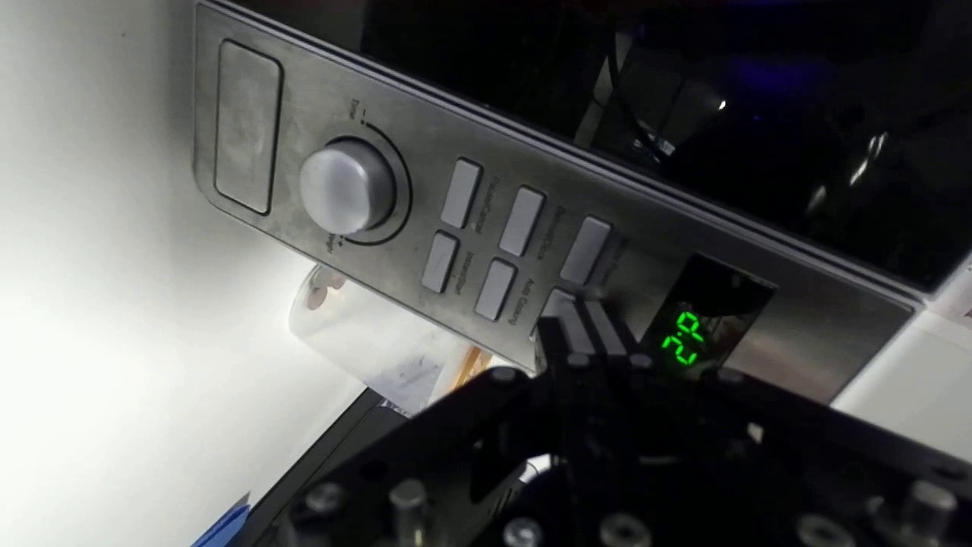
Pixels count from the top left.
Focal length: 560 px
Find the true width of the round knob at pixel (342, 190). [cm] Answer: I'd say 3.5 cm.
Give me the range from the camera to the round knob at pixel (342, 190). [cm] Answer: It's roughly 19.1 cm from the lens.
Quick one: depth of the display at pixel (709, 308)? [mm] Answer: I'd estimate 168 mm.
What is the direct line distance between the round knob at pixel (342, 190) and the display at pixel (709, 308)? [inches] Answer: They're about 4.9 in apart.
